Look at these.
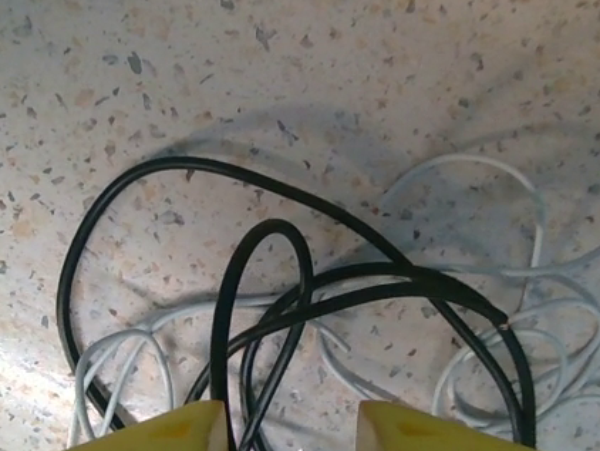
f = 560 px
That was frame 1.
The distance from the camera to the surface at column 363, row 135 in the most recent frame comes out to 140mm.
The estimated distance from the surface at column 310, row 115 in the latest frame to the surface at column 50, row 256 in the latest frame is 74mm.
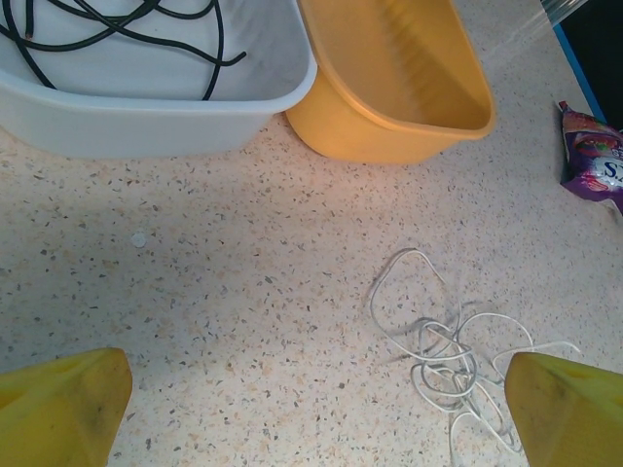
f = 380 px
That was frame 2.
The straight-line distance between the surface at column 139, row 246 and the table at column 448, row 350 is 213mm.
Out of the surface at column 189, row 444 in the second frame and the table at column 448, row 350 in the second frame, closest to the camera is the surface at column 189, row 444 in the second frame.
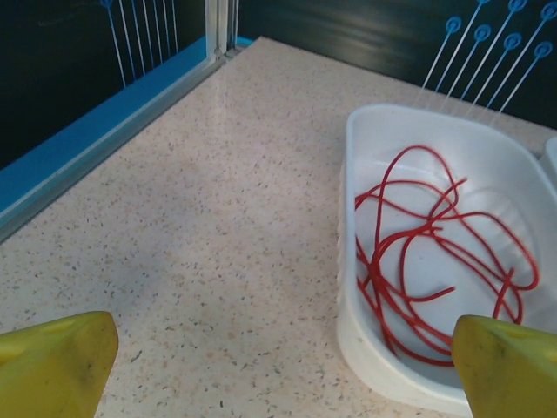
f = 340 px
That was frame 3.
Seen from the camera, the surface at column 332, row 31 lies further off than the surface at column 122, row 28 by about 125mm.
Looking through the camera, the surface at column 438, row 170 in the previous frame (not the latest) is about 333mm away.
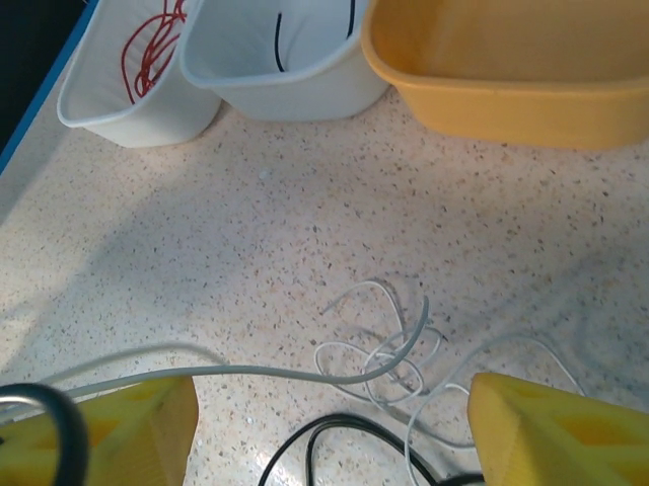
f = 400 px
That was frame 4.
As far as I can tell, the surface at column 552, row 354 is 181mm from the camera.
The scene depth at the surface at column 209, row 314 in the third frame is 223mm.
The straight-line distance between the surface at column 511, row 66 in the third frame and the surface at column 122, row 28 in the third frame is 476mm.
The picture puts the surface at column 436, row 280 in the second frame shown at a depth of 285mm.
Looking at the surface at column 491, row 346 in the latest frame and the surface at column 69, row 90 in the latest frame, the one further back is the surface at column 69, row 90 in the latest frame.
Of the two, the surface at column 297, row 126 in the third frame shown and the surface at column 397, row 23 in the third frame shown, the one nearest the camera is the surface at column 297, row 126 in the third frame shown.
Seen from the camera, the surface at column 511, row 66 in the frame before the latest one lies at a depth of 434mm.
